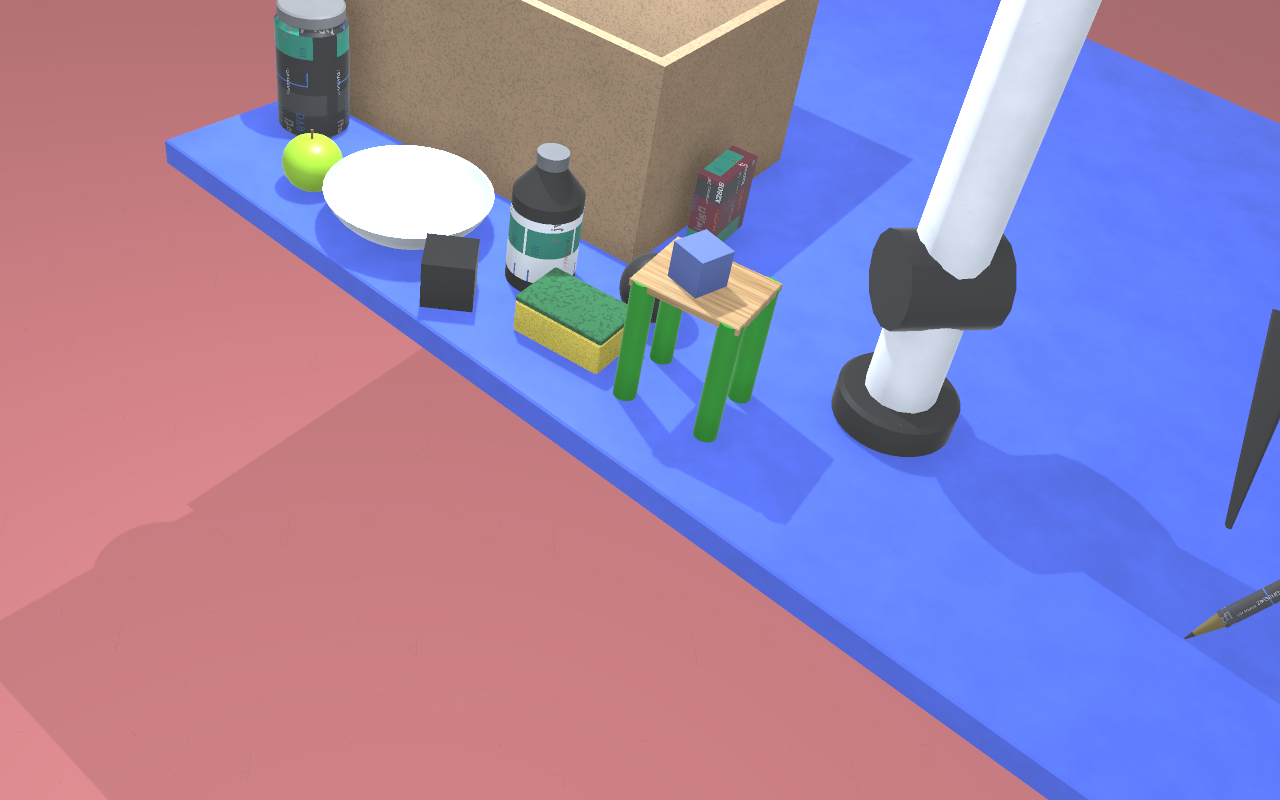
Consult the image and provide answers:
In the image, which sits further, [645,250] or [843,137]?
[843,137]

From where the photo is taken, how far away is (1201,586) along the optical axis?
1082mm

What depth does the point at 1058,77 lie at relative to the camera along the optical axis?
0.92 metres

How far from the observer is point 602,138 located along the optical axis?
1.25 meters

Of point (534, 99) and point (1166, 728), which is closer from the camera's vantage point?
point (1166, 728)

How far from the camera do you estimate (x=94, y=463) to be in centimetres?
213.9

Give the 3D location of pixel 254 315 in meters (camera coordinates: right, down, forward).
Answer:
(-0.735, -0.161, 2.475)

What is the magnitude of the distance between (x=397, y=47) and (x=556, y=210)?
309mm

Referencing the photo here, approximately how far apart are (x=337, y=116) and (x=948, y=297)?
0.70 meters

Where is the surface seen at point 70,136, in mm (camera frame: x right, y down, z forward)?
(-1243, -575, 2833)

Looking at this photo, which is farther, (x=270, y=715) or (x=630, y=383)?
(x=270, y=715)

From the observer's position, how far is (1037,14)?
2.921 ft

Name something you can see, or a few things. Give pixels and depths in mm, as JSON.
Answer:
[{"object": "sponge", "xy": [571, 319], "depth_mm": 1162}, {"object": "box", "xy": [722, 194], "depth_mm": 1291}]

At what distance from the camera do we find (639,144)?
48.16 inches

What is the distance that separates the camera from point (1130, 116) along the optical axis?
1723 millimetres

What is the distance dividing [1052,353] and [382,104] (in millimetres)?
751

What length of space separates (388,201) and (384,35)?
0.591 feet

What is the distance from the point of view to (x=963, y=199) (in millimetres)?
997
